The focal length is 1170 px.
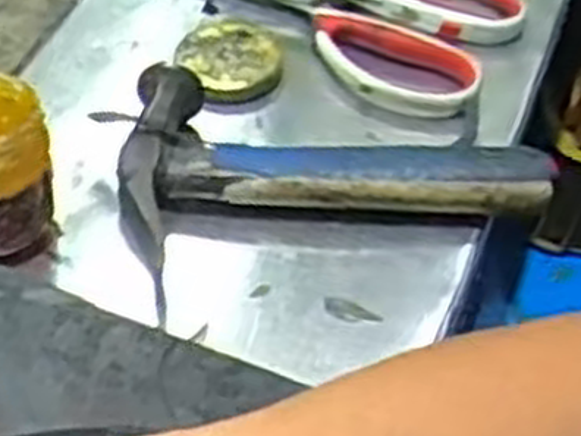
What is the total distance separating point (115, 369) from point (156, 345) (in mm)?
20

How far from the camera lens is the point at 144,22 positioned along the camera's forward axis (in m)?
0.682

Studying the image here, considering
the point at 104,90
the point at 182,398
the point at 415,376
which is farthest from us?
the point at 104,90

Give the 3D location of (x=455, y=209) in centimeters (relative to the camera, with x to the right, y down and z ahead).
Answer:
(7.8, -0.4, 56.4)

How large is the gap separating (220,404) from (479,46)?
31.0cm

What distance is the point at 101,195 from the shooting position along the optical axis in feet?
1.953

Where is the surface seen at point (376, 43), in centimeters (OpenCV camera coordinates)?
(4.7, -9.7, 65.8)

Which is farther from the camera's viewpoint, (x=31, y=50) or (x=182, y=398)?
(x=31, y=50)

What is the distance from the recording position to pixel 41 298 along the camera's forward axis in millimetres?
468

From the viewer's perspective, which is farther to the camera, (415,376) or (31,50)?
(31,50)

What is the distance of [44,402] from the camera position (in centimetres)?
43.1

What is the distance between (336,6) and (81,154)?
18.5cm

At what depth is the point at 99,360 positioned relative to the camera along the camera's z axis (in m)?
0.449

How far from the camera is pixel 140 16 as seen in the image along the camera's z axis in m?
0.687

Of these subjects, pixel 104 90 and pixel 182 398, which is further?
pixel 104 90

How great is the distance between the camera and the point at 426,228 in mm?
569

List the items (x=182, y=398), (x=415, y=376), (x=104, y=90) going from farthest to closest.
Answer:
(x=104, y=90) > (x=182, y=398) > (x=415, y=376)

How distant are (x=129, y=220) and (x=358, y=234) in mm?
111

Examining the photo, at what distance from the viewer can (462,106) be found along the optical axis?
2.063ft

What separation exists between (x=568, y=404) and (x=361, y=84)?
0.309 metres

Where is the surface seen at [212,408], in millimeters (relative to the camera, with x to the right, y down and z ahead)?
(-30, 72, 439)

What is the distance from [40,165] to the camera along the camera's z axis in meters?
0.509

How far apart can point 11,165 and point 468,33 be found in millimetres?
293
